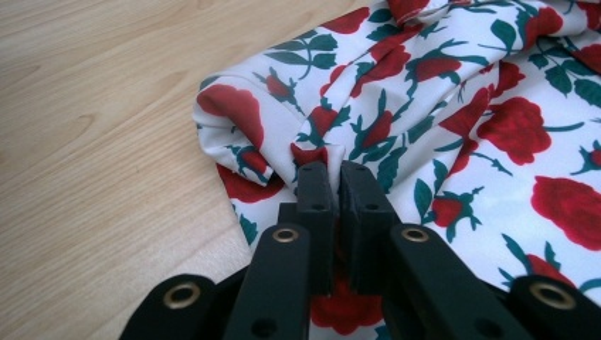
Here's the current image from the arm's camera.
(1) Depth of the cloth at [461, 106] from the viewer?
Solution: 4.8 in
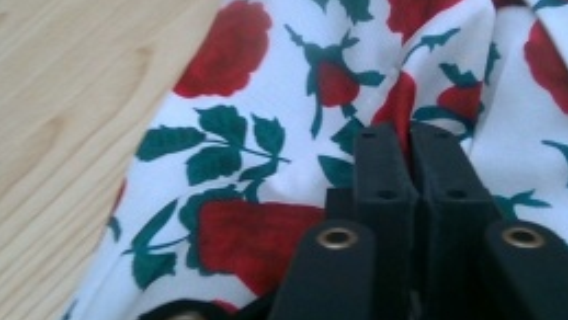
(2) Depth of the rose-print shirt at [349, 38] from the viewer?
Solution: 5.1 in
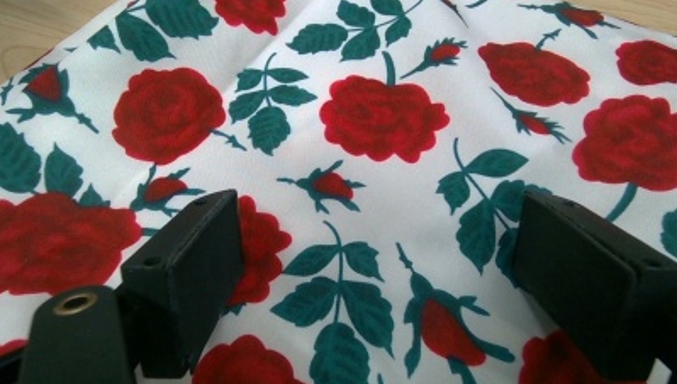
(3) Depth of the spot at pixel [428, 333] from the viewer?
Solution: 3.4 in
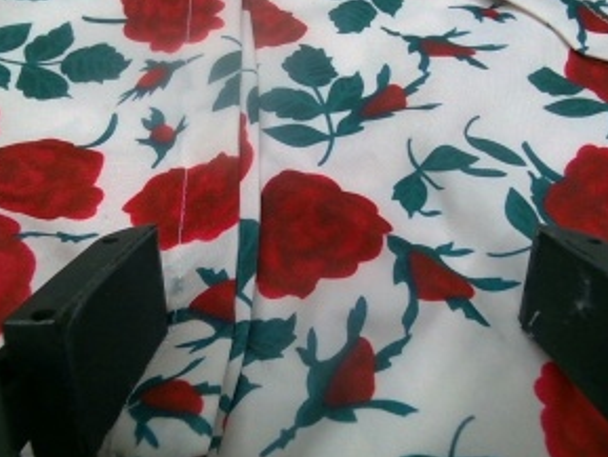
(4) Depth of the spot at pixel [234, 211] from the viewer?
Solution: 4.2 in
